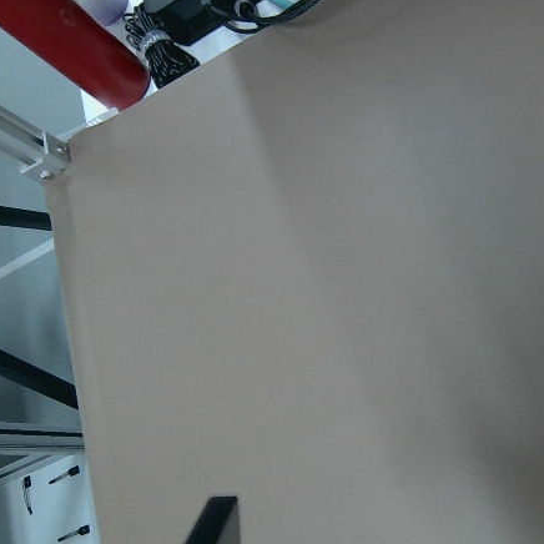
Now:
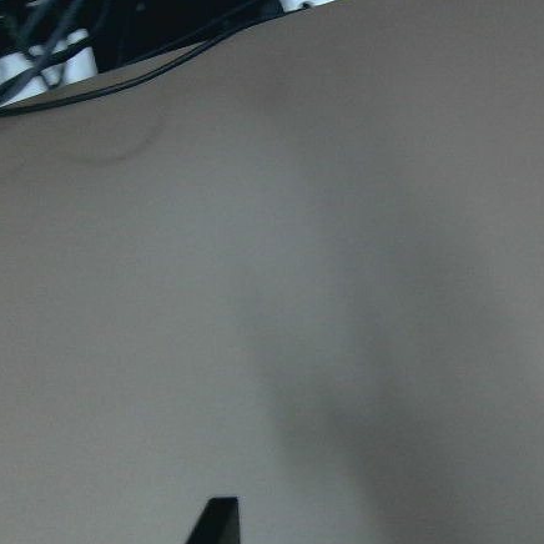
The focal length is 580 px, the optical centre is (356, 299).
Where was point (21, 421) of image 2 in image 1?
[532, 193]
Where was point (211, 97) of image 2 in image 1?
out of view
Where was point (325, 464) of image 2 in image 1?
out of view
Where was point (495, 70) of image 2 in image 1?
out of view
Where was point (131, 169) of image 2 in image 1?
out of view
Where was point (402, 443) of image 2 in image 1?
out of view
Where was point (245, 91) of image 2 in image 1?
out of view
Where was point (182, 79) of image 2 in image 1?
out of view
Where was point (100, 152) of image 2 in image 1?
out of view
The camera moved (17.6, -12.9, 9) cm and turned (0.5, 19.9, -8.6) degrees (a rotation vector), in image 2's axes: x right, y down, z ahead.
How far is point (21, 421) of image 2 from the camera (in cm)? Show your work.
Match in image 1: (532, 193)
Lens distortion: small
With the camera's turn undone = (532, 193) rotated by (-0.5, -19.9, 8.6) degrees = (339, 214)
Disparity in x = 339 - 21 = 318 px
Pixels from centre = 339 - 356 = -17 px
Depth = (focal length * move right - pixels from centre * move ahead) / disparity = (580 * 17.6 - (-17) * 9) / 318 = (10208 - (-153)) / 318 = 10361 / 318 = 32.6 cm
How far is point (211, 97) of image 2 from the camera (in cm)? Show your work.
Match in image 1: out of view, so can't triangulate
Depth by eye ≈ 41.2 cm
